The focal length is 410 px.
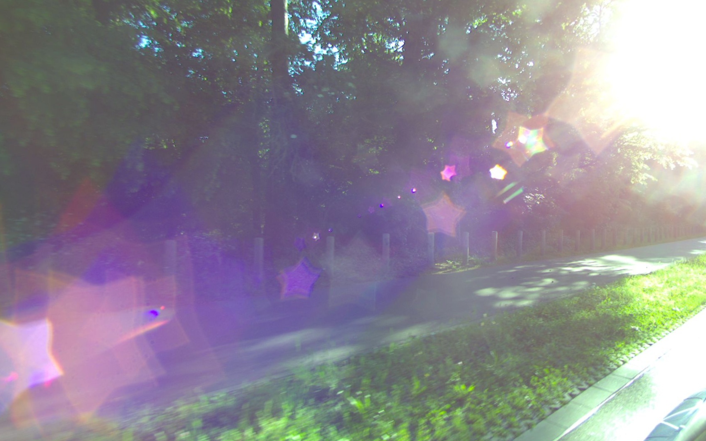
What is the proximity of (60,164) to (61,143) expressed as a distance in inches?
11.9

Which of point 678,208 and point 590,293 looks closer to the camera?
point 590,293

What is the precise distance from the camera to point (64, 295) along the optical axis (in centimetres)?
581

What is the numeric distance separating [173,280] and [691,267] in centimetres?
1388

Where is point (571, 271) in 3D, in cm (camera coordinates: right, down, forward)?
(577, 128, 1103)

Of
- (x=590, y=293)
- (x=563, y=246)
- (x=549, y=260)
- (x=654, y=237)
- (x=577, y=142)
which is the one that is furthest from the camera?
(x=654, y=237)

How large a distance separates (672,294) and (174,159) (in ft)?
34.2

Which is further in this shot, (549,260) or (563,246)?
(563,246)

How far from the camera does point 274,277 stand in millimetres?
7938

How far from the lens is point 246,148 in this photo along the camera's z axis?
13040 mm

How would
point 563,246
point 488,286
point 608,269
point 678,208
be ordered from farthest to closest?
point 678,208
point 563,246
point 608,269
point 488,286

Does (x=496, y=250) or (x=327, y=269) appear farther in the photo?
(x=496, y=250)

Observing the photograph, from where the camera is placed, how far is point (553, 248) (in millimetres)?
16050

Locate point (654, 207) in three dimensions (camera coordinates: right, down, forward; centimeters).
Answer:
(2794, -120, 3887)

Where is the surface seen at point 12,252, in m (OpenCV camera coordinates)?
(-4.82, 0.43, 5.70)

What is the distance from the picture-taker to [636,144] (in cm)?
2092

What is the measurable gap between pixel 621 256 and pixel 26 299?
56.2 ft

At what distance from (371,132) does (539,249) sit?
7777mm

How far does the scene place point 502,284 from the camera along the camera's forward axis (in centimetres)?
864

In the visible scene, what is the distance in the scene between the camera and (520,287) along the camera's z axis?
850 cm

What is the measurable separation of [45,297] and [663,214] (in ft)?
136

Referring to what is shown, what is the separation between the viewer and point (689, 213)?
38422mm

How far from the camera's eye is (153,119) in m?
7.84
